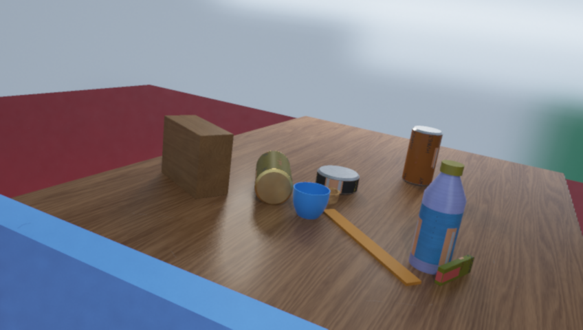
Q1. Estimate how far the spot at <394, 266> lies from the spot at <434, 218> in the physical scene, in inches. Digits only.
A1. 3

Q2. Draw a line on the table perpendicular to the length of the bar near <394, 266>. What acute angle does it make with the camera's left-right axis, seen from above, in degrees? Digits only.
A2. 26

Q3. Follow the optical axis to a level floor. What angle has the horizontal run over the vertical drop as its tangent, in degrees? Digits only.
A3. 73

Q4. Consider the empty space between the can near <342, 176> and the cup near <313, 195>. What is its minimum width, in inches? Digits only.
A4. 4

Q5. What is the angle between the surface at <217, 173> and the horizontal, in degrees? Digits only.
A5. 90

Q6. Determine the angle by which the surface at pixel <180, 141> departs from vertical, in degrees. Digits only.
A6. 0

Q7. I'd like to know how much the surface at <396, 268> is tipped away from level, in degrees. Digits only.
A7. 1

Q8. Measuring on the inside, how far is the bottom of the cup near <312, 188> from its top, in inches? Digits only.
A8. 2

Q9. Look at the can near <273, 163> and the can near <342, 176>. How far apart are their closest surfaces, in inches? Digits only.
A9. 2

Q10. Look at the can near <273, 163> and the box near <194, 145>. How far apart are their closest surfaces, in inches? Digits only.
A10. 2

